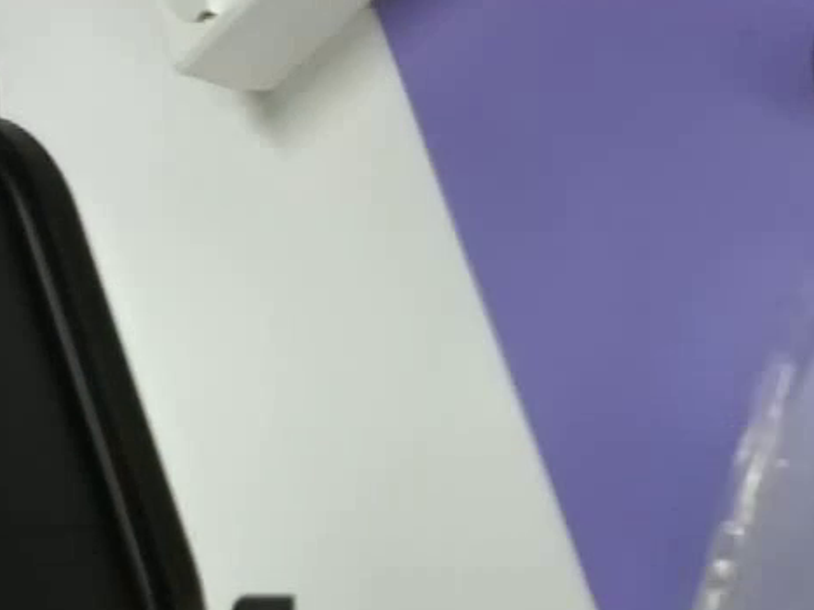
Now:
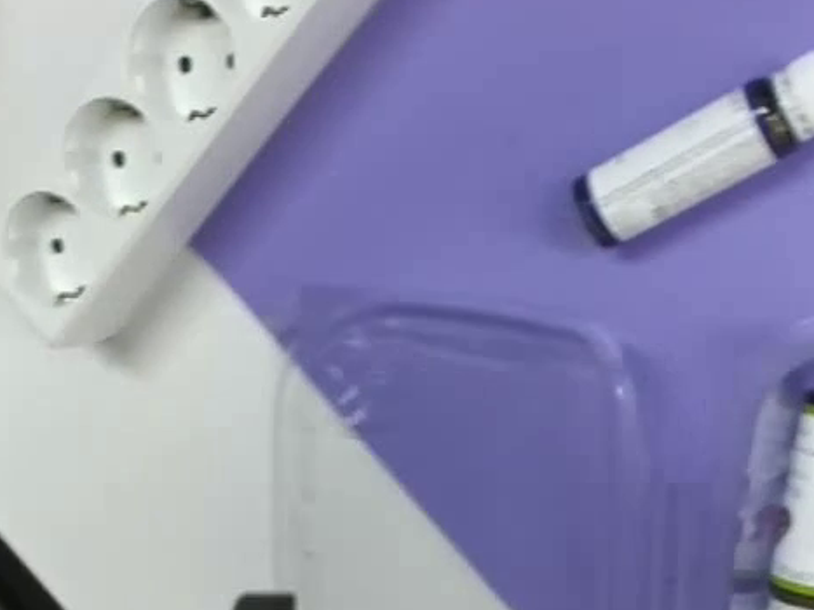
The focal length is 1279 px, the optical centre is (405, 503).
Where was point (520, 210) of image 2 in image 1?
[754, 60]
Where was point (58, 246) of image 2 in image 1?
out of view
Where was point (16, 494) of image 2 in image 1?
[129, 247]
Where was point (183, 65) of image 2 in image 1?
out of view
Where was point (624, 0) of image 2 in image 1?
out of view
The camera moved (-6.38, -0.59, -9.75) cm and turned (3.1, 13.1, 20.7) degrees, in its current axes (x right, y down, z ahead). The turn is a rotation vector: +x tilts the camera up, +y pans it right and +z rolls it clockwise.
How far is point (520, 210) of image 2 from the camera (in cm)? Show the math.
Match in image 1: (754, 60)
Lens distortion: small
Without the rotation = (754, 60) rotated by (-3.1, -13.1, -20.7) degrees = (298, 104)
Parallax in x = 298 − 520 = -222 px
Pixels from centre = 298 − 405 = -107 px
Depth = (focal length × move right − pixels from centre × move ahead) ÷ parallax = (1279 × (-6.38) − (-107) × (-9.75)) ÷ (-222) = (-8160.02 − 1043.25) ÷ (-222) = -9203.27 ÷ (-222) = 41.5 cm
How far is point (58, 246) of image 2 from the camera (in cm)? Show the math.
Match in image 1: out of view, so can't triangulate
Depth by eye ≈ 46.6 cm
